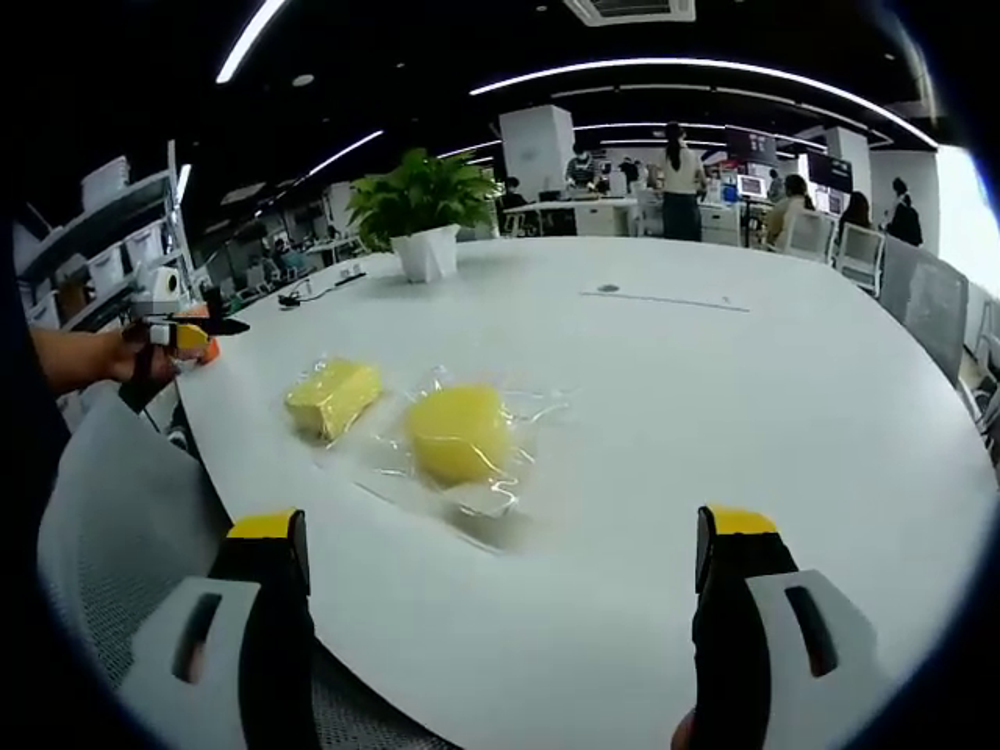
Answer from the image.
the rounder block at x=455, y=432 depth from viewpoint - 22.9 cm
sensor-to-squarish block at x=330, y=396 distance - 30.4 cm
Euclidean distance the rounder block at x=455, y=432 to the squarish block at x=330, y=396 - 16.2 cm
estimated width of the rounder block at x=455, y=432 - 7.6 cm
